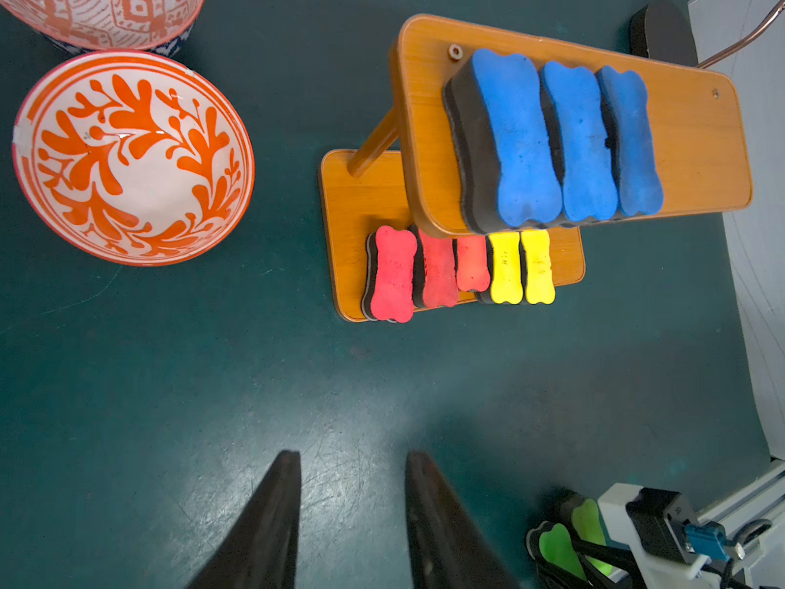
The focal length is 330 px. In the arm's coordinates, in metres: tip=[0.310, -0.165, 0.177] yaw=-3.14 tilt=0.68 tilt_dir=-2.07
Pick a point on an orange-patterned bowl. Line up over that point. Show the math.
Orange-patterned bowl: at (132, 158)
Going straight down, the gripper lands at: (273, 381)
Error right in the image ≈ -0.096 m
Error up in the image ≈ 0.142 m
Image right, in the arm's axes = (cos(yaw), sin(yaw)) = (cos(-3.14), sin(-3.14)) = (-1.000, -0.002)
Image up, in the arm's axes = (-sin(yaw), cos(yaw)) = (0.002, -1.000)
Move = error right × image right + error up × image up = -0.096 × (-1.000, -0.002) + 0.142 × (0.002, -1.000) = (0.096, -0.142) m
Goal = tip + move = (0.310, -0.165) + (0.096, -0.142) = (0.406, -0.307) m
Distance to move = √(0.096² + (-0.142)²) = 0.171 m
Lined up before the move (within 0.02 m)? 0.171 ≥ 0.02, so no
